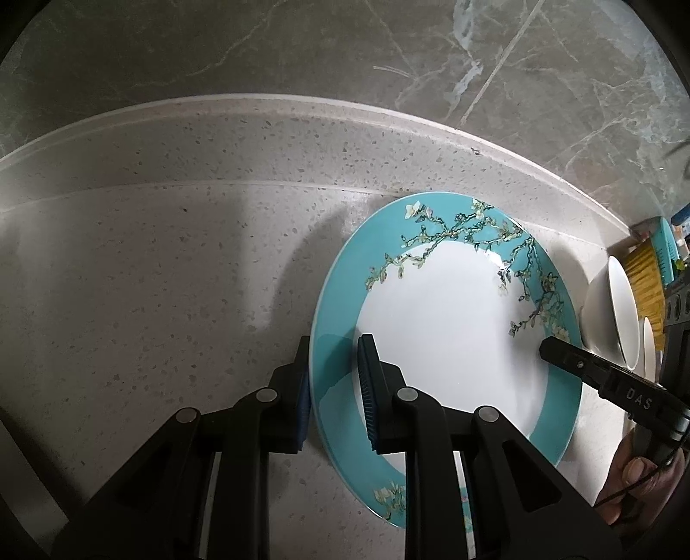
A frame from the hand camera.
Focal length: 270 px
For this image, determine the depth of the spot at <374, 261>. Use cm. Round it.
14

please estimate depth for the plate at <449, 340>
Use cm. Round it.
14

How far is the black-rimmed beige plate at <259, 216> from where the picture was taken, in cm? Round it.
can't see any black-rimmed beige plate

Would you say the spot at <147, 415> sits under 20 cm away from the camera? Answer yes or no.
yes

